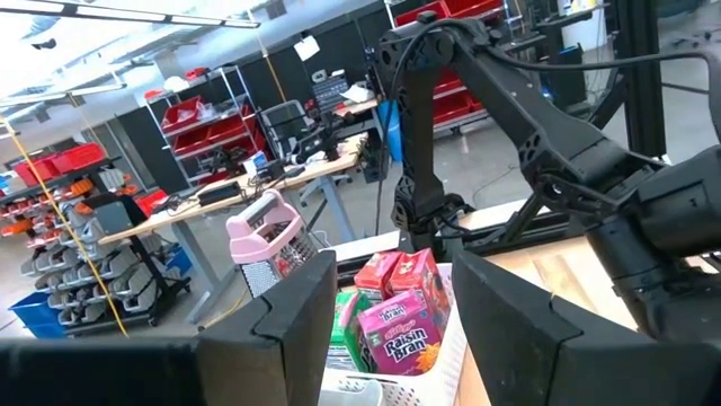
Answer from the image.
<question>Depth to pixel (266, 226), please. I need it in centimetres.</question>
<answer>Looks like 55.4 centimeters.</answer>
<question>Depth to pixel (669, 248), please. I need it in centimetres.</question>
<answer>Looks like 27.1 centimeters.</answer>
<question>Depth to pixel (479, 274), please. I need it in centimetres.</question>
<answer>Looks like 8.6 centimeters.</answer>
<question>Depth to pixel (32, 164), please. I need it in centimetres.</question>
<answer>Looks like 233.6 centimeters.</answer>
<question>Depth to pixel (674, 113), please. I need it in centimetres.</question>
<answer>Looks like 315.7 centimeters.</answer>
